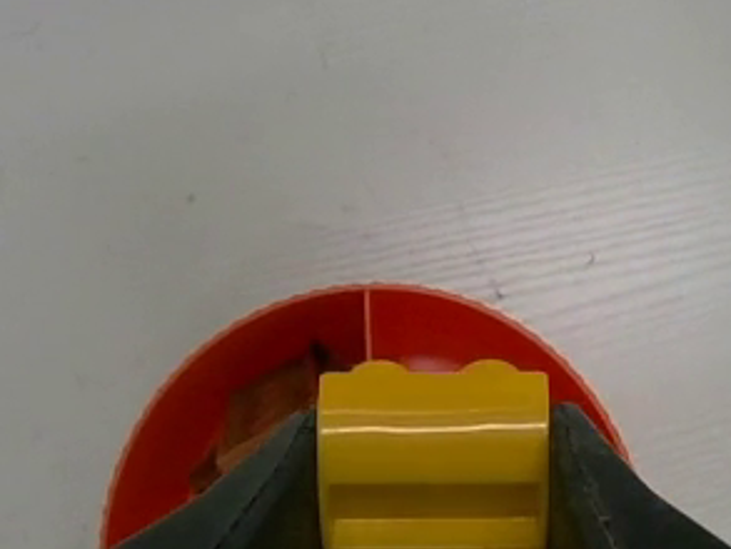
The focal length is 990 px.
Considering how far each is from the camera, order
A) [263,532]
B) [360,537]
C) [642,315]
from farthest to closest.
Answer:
[642,315], [360,537], [263,532]

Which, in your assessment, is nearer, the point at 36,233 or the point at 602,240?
the point at 602,240

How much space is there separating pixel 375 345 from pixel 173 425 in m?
0.06

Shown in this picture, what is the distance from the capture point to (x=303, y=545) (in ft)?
0.39

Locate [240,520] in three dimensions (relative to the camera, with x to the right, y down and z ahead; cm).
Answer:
(-1.2, 2.5, 10.0)

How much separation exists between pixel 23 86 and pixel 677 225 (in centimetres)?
26.1

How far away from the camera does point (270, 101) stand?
1.291 ft

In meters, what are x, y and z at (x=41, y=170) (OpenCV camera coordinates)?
(-0.124, -0.040, 0.398)

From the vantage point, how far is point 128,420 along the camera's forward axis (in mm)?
374

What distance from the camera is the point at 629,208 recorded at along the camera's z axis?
370 mm

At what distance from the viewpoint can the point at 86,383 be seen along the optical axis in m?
0.38

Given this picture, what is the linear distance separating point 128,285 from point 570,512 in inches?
11.99

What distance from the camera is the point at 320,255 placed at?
37.9cm

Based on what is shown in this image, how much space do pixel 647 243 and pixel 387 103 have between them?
11.4cm

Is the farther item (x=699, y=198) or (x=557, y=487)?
(x=699, y=198)

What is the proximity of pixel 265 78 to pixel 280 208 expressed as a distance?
2.09 inches

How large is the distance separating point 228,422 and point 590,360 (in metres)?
0.14

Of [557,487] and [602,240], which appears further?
[602,240]

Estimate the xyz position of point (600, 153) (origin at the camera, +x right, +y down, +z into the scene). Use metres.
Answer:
(0.091, -0.047, 0.375)

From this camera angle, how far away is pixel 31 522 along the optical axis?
0.37 m

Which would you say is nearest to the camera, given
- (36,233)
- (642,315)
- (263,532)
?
(263,532)

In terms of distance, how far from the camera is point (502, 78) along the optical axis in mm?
385

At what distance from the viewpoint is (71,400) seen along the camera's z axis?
1.241ft
